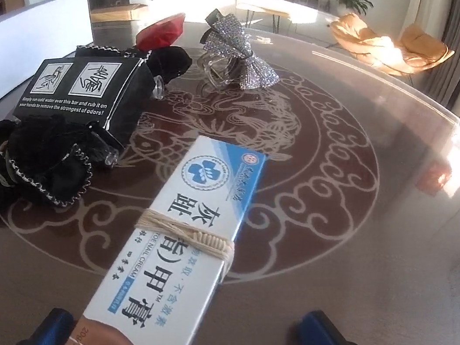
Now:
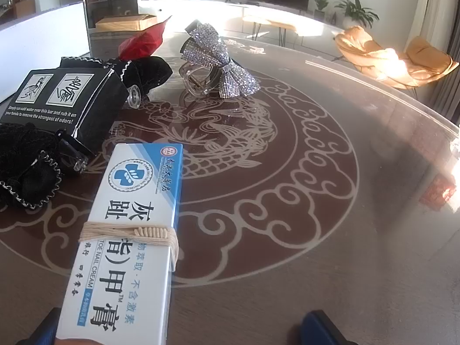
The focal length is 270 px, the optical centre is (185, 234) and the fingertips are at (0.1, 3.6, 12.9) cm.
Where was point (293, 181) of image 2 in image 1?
[324, 175]
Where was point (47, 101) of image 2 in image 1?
[69, 92]
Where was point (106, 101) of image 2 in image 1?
[135, 91]
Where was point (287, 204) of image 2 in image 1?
[321, 197]
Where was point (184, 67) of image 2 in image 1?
[203, 57]
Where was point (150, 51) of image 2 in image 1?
[170, 41]
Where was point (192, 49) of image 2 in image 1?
[214, 40]
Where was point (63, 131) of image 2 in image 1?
[95, 123]
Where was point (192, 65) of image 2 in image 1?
[212, 56]
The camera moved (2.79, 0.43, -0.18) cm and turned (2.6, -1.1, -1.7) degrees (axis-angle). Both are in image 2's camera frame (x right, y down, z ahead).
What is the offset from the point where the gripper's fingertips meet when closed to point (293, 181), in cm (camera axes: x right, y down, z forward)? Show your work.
Match in image 1: (324, 175)
Lens distortion: too large to triangulate
Depth by eye ≈ 16.8 cm
Right of the camera ≈ 7.2 cm
Down from the camera ≈ -3.5 cm
From the fingertips = (right, down, depth) − fingertips = (7.2, -3.5, 16.8) − (0.1, 3.6, 12.9) = (7.1, -7.1, 3.9) cm
Would closing now pinch that exact spot? no
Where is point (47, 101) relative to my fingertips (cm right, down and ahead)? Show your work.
Match in image 1: (69, 92)
Lens distortion: too large to triangulate
Depth by eye ≈ 16.2 cm
Right of the camera ≈ -10.2 cm
Down from the camera ≈ -9.8 cm
From the fingertips = (right, down, depth) − fingertips = (-10.2, -9.8, 16.2) − (0.1, 3.6, 12.9) = (-10.3, -13.4, 3.3) cm
Would closing now pinch that exact spot? no
